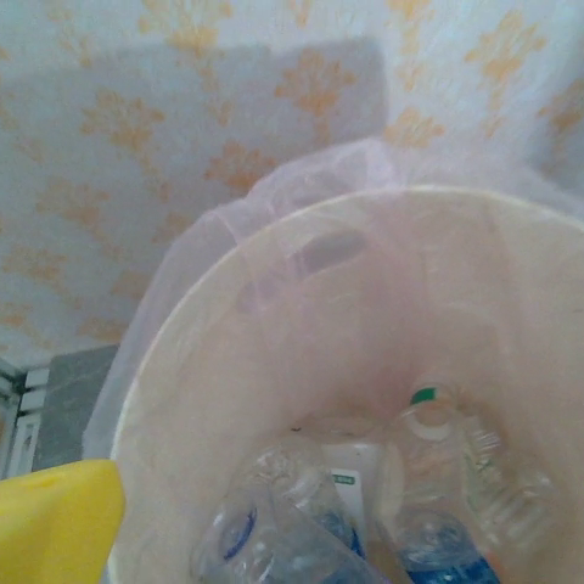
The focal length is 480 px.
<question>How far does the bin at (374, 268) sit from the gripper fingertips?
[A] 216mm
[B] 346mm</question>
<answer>[A] 216mm</answer>
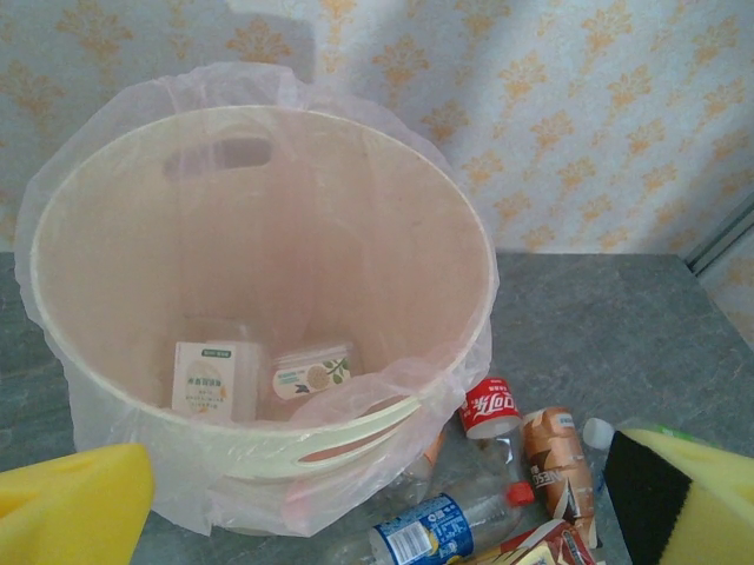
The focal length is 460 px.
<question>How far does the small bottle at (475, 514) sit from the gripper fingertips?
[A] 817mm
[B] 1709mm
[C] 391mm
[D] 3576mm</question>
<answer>[C] 391mm</answer>
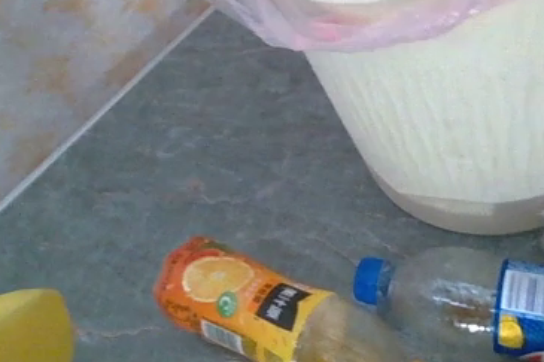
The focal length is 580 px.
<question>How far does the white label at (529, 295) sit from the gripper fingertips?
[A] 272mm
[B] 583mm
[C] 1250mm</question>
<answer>[A] 272mm</answer>
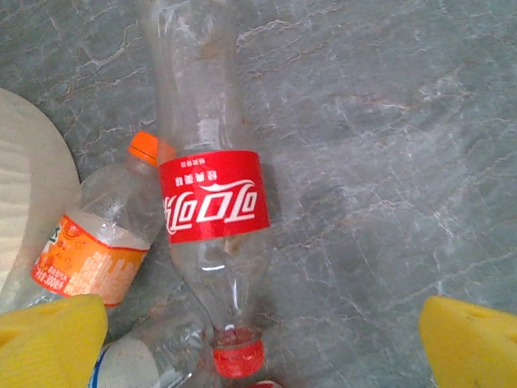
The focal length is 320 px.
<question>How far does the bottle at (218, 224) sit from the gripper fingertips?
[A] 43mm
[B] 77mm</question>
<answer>[B] 77mm</answer>
